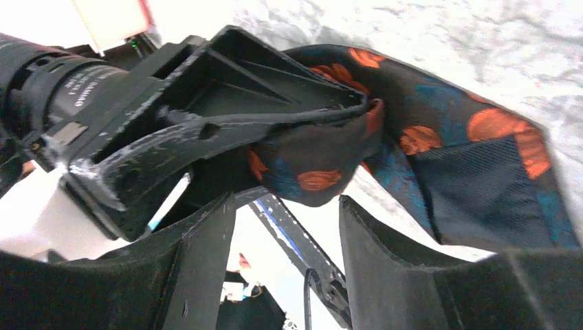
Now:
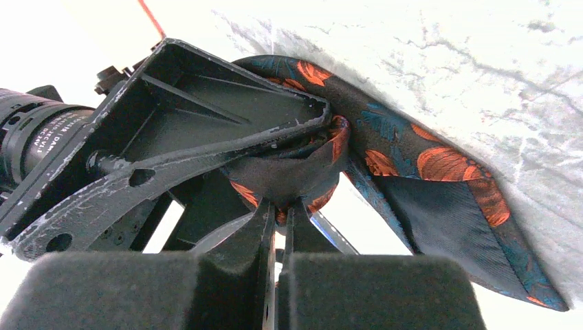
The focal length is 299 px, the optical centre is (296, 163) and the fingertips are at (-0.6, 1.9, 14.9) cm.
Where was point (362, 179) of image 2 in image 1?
[389, 162]
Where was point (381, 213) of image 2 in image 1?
[405, 195]
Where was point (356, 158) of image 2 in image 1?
[391, 139]
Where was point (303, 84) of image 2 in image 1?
[352, 68]
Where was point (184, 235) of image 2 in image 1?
[194, 199]
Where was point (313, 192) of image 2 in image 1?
[344, 164]
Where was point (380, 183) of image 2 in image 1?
[413, 161]
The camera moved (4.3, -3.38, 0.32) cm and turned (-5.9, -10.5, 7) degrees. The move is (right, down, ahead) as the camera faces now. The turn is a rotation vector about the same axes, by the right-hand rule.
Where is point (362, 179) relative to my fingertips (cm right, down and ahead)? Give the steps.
In image 1: (389, 162)
Lens distortion: small
Without the rotation = (389, 162) rotated by (5.9, 10.5, -7) degrees = (452, 114)
Disparity in x = 452 − 362 = 90 px
Pixels from centre = 452 − 296 = 156 px
Depth = (focal length × move right − pixels from centre × move ahead) / disparity = (299 × 4.3 − 156 × 0.32) / 90 = (1285.7 − 49.92) / 90 = 1235.78 / 90 = 13.7 cm
Right of the camera = (x − centre x) × depth / focal length = (362 − 296) × 13.7 / 299 = 3.0 cm
Down from the camera = (y − centre y) × depth / focal length = (179 − 163) × 13.7 / 299 = 0.7 cm
Offset = (right, down, depth) − fingertips = (3.0, 0.7, 13.7) − (-0.6, 1.9, 14.9) = (3.6, -1.2, -1.2) cm
Between the fingers? maybe
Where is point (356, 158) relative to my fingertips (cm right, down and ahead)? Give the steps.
In image 1: (391, 139)
Lens distortion: small
Without the rotation = (391, 139) rotated by (5.9, 10.5, -7) degrees = (452, 88)
Disparity in x = 452 − 356 = 96 px
Pixels from centre = 452 − 296 = 156 px
Depth = (focal length × move right − pixels from centre × move ahead) / disparity = (299 × 4.3 − 156 × 0.32) / 96 = (1285.7 − 49.92) / 96 = 1235.78 / 96 = 12.9 cm
Right of the camera = (x − centre x) × depth / focal length = (356 − 296) × 12.9 / 299 = 2.6 cm
Down from the camera = (y − centre y) × depth / focal length = (158 − 163) × 12.9 / 299 = -0.2 cm
Offset = (right, down, depth) − fingertips = (2.6, -0.2, 12.9) − (-0.6, 1.9, 14.9) = (3.2, -2.1, -2.0) cm
Between the fingers? no
